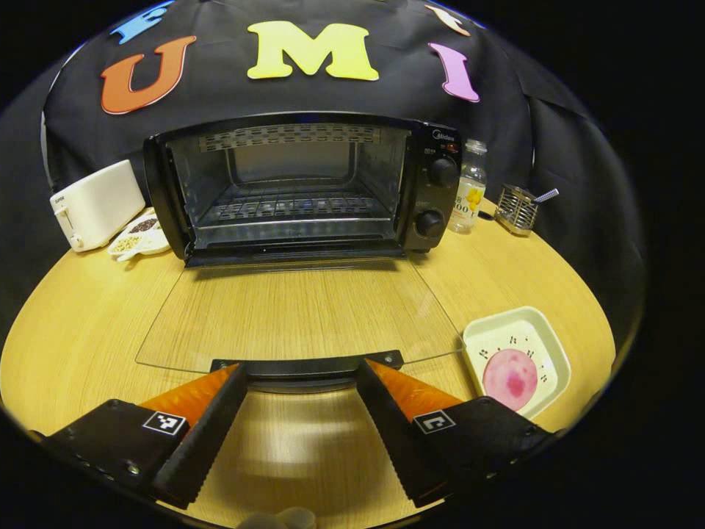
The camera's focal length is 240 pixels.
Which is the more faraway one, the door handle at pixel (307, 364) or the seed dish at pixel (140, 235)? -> The seed dish
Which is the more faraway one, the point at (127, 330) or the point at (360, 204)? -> The point at (360, 204)
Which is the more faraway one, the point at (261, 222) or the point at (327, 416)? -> The point at (261, 222)
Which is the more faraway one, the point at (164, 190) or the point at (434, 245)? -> The point at (434, 245)
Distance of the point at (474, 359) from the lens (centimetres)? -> 17.8 centimeters
